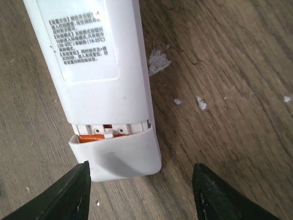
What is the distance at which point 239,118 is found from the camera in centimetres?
11.7

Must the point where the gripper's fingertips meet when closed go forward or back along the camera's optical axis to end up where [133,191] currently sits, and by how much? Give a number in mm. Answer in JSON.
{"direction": "forward", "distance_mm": 34}

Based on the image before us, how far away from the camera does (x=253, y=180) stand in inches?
4.49

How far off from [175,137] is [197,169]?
40 millimetres

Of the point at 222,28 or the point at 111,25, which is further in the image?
the point at 222,28

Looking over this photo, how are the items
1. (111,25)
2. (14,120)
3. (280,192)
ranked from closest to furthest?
(111,25), (280,192), (14,120)

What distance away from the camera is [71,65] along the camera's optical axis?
3.54 inches

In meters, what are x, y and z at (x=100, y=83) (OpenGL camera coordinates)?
(-0.023, 0.013, -0.091)

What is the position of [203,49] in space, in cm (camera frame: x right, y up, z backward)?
(4.0, 4.2, -12.4)

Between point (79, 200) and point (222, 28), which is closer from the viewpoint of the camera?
point (79, 200)

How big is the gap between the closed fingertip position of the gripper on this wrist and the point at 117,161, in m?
0.025

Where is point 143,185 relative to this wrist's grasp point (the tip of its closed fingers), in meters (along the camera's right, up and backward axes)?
(-0.003, -0.020, -0.033)

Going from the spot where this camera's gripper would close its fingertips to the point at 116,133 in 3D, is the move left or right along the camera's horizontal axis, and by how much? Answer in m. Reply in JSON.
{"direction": "left", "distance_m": 0.019}

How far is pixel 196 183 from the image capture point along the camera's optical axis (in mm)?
90

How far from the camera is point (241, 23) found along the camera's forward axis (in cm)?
12.0

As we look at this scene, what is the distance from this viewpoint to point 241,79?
4.66 inches

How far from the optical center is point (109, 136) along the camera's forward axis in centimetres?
10.6

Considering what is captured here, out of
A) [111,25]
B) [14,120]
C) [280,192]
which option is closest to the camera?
[111,25]

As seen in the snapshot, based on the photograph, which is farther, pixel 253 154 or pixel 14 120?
pixel 14 120

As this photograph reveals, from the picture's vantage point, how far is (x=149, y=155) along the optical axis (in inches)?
4.34

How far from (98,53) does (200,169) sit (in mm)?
73

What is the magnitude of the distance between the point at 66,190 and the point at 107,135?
43mm

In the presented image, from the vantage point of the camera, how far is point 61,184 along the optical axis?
6.8 centimetres

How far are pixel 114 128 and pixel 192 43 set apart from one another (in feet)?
0.263

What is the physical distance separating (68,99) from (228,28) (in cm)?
11.4

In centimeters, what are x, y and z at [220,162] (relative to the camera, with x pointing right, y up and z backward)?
(5.0, -3.5, -11.9)
